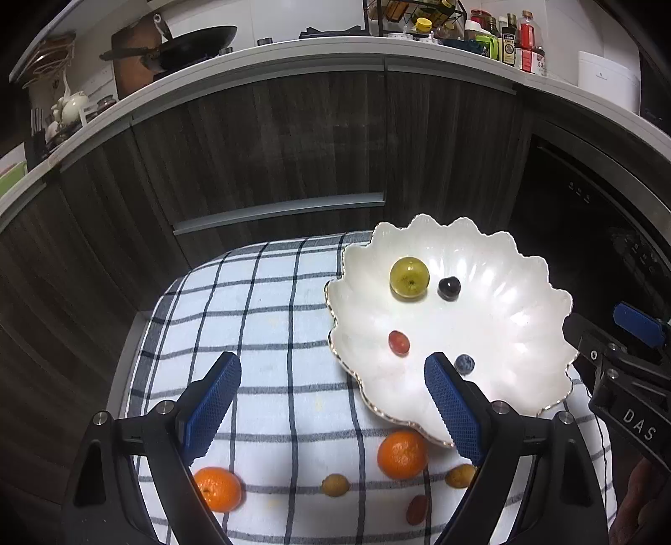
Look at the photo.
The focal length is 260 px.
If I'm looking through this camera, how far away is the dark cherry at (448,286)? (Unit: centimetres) 29.1 centimetres
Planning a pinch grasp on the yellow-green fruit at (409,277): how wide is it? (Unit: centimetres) 4.7 centimetres
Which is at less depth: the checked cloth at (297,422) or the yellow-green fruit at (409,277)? the checked cloth
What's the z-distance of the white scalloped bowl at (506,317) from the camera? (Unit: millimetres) 272 millimetres
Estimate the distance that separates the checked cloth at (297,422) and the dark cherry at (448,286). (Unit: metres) 0.229 metres
